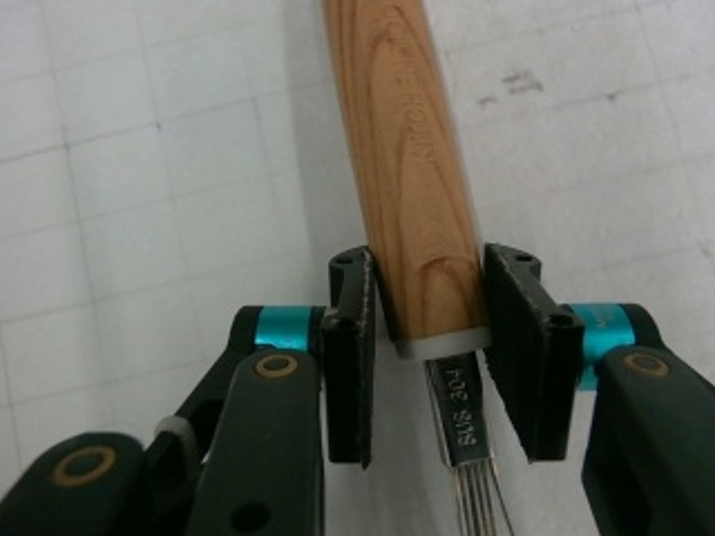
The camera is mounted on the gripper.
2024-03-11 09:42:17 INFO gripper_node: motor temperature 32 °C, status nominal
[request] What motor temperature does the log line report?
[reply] 32 °C
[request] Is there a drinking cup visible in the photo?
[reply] No, there is no drinking cup visible in the photo.
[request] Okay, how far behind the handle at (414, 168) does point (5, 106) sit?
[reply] Around 37 mm.
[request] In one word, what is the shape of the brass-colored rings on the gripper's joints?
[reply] Circular
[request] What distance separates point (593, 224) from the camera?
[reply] Around 106 mm.
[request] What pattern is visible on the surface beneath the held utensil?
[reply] The surface is marked with a grid of thin lines.
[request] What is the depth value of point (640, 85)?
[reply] Around 108 mm.
